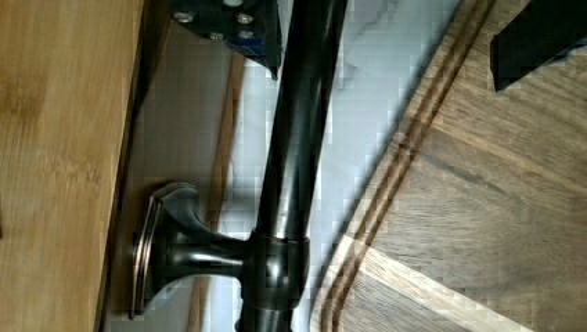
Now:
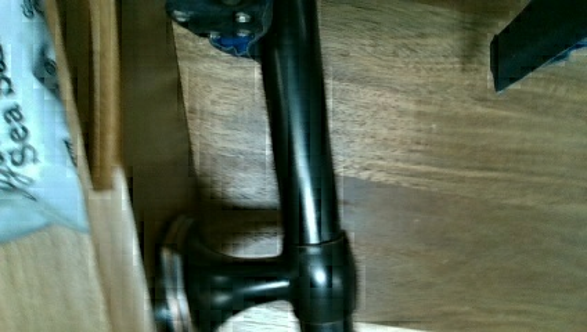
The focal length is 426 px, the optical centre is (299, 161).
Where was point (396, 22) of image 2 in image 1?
out of view
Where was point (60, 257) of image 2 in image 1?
[459, 266]
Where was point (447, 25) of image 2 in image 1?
out of view
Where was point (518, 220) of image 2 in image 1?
out of view
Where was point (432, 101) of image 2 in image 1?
out of view
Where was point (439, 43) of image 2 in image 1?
out of view
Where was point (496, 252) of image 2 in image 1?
out of view
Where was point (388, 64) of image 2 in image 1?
out of view
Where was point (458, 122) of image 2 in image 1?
out of view
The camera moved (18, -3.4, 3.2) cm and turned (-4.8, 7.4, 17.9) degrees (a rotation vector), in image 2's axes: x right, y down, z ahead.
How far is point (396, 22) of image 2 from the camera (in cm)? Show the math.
Same point in image 1: out of view, so can't triangulate
Depth ≈ 20.2 cm
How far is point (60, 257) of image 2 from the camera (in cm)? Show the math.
Same point in image 1: (459, 266)
Lens distortion: small
Without the rotation = (459, 266) rotated by (4.8, -7.4, -17.9) degrees = (416, 183)
Shift in x = 416 − 60 = 356 px
Pixels from centre = 416 − 299 = 117 px
Depth = (focal length × move right − pixels from centre × move ahead) ÷ shift = (426 × 18 − 117 × 3.2) ÷ 356 = (7668 − 374.4) ÷ 356 = 7293.6 ÷ 356 = 20.5 cm
